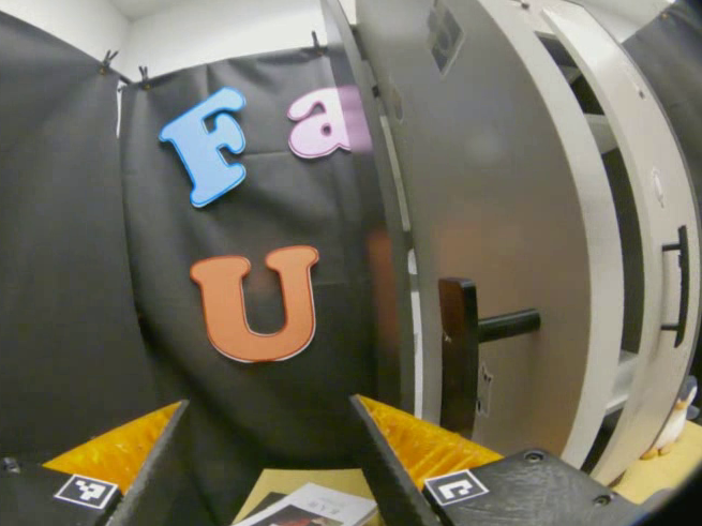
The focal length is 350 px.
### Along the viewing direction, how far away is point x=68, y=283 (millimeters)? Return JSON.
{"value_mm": 514}

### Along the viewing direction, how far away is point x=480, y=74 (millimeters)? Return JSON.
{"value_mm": 134}

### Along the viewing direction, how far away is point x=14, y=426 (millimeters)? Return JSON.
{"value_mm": 321}

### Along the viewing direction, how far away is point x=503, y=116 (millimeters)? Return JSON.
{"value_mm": 130}

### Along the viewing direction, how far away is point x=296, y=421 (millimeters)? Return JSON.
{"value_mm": 815}

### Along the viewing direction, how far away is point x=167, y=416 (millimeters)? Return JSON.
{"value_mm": 116}

